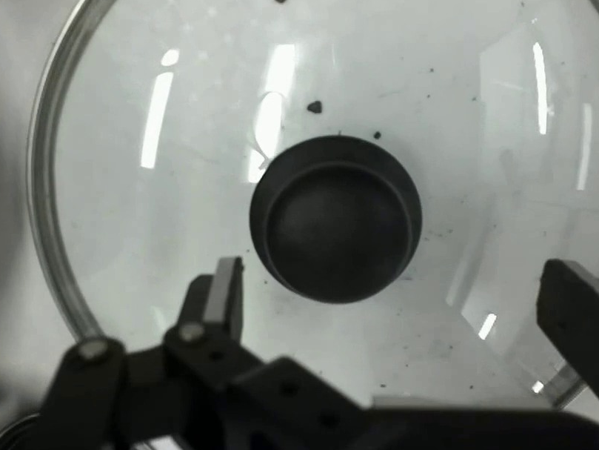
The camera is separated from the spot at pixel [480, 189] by 215 mm.
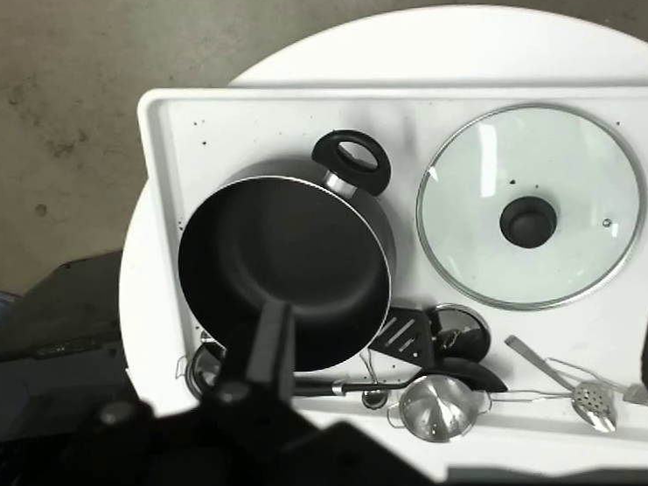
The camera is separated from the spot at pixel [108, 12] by 1542 mm.
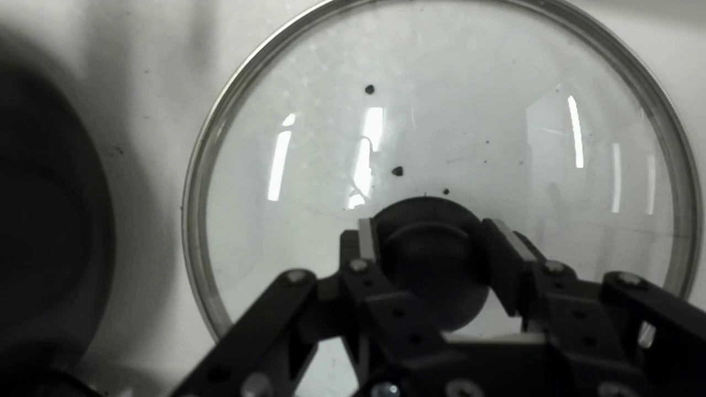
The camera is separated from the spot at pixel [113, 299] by 243 mm.
